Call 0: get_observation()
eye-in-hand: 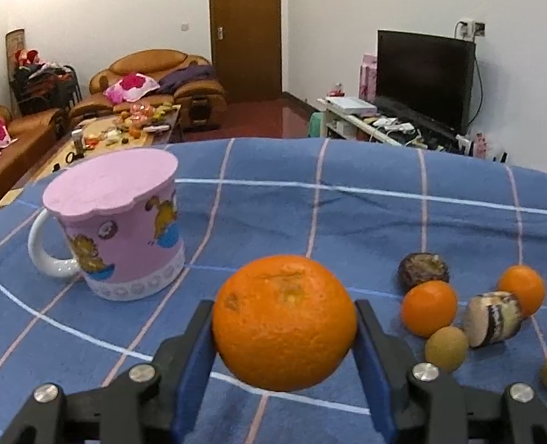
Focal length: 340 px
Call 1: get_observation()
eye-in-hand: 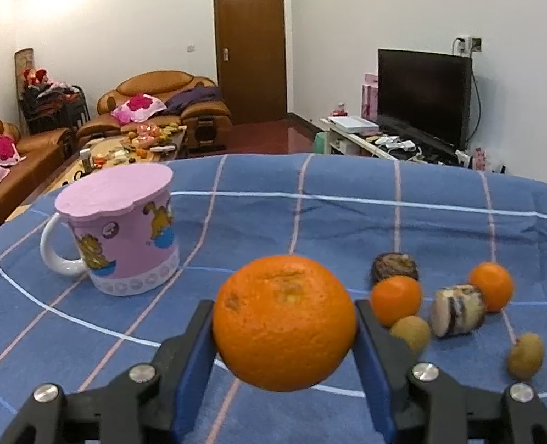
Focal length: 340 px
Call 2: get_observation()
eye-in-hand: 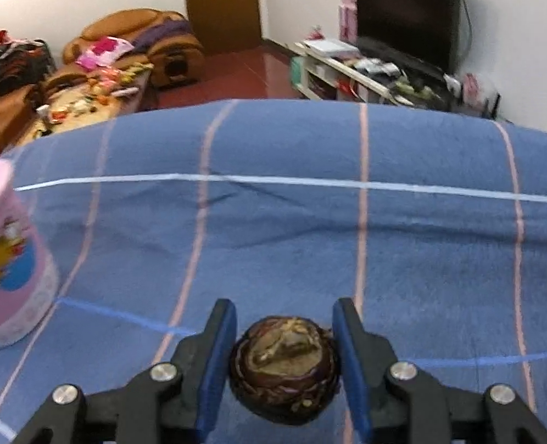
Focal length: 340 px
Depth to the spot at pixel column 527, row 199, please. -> 0.15 metres
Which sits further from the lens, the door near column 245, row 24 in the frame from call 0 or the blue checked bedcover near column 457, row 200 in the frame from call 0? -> the door
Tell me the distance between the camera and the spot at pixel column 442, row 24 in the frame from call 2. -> 1.08 metres
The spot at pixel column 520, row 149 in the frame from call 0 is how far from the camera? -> 1.13 metres
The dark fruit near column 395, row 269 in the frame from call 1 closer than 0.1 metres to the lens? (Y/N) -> N
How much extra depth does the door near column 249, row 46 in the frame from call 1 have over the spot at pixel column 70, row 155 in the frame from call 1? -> 0.97 metres
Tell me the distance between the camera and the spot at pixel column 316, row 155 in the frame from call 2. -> 0.18 metres
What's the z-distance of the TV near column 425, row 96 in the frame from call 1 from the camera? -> 1.52 metres
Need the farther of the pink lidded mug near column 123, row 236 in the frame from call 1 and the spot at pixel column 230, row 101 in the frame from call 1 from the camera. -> the spot at pixel column 230, row 101 in the frame from call 1
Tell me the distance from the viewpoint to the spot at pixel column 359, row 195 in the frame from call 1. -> 0.30 metres
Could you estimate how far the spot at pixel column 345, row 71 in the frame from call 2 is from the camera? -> 1.54 metres
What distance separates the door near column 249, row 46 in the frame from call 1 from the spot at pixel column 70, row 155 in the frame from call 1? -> 2.49 metres
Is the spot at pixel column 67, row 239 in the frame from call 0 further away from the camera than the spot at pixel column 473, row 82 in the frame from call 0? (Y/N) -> N
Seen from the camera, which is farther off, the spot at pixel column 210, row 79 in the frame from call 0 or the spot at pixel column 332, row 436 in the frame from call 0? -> the spot at pixel column 210, row 79 in the frame from call 0
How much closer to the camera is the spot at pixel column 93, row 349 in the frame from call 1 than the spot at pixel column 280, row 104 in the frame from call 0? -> 3.91 metres
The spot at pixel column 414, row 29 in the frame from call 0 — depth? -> 1.64 metres
